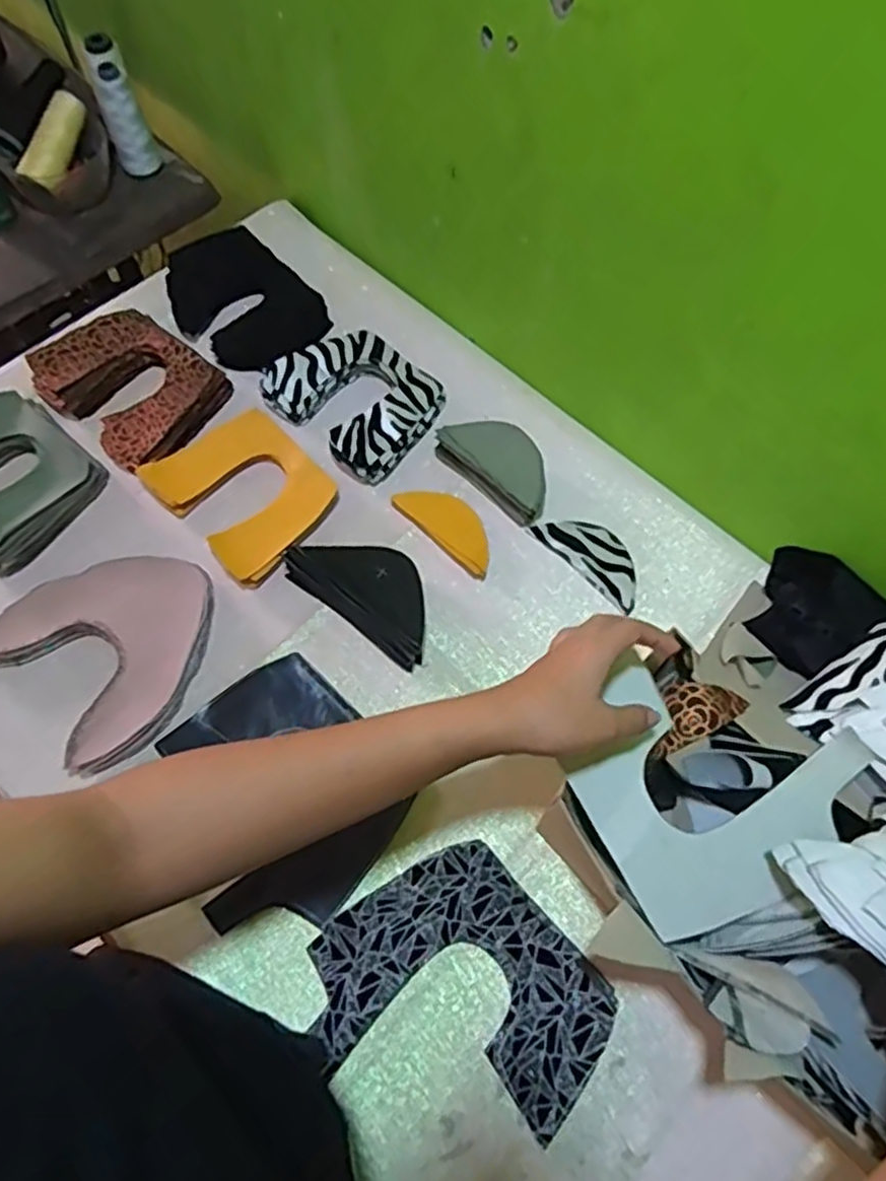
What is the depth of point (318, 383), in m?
0.71
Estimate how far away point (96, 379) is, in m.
0.71
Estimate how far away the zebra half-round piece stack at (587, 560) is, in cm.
67.5
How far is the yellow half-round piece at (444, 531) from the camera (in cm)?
67.6
